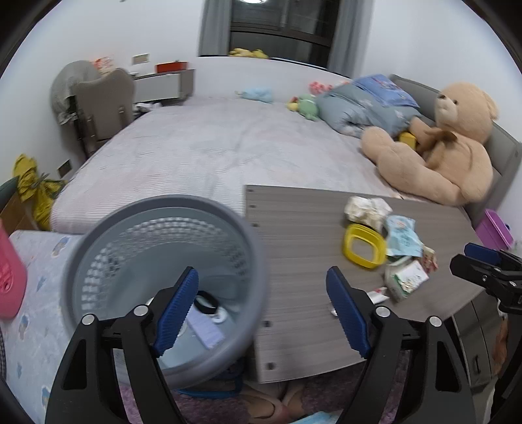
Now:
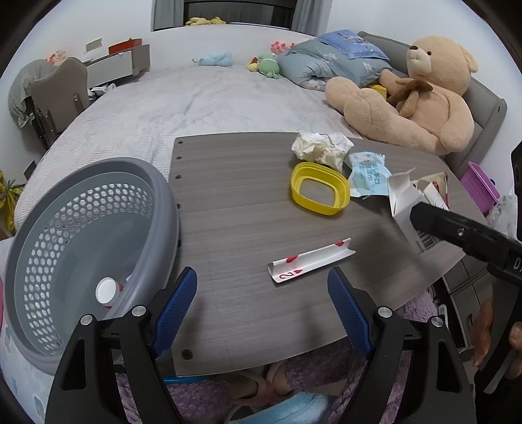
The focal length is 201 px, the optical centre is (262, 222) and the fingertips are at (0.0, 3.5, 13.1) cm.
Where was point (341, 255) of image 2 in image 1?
[379, 299]
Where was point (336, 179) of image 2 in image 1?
[377, 239]
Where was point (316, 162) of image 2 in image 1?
[363, 224]
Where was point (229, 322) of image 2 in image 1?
[301, 343]
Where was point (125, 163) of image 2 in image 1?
[204, 204]
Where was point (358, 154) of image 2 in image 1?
[393, 218]
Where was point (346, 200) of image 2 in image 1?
[382, 258]
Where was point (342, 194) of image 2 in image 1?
[380, 252]
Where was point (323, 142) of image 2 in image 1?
[369, 206]
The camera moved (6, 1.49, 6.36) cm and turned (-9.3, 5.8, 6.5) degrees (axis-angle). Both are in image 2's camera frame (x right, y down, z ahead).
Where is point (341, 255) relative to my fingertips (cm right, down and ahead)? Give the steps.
Match in image 1: (379, 299)
Lens distortion: too large to triangulate
Estimated depth ~ 17.7 cm
Right of the camera ~ 7.5 cm
Down from the camera ~ 3.1 cm
Offset = (right, down, depth) - fingertips = (7.5, 3.1, 17.7) - (0.0, 3.5, 13.1) = (7.5, -0.4, 4.6) cm
Between the fingers? no
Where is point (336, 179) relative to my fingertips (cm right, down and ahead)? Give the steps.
Match in image 1: (377, 239)
Lens distortion: too large to triangulate
Estimated depth ~ 24.4 cm
Right of the camera ~ 9.7 cm
Down from the camera ~ -5.6 cm
Offset = (right, down, depth) - fingertips = (9.7, -5.6, 24.4) - (0.0, 3.5, 13.1) = (9.7, -9.1, 11.3) cm
Between the fingers? no
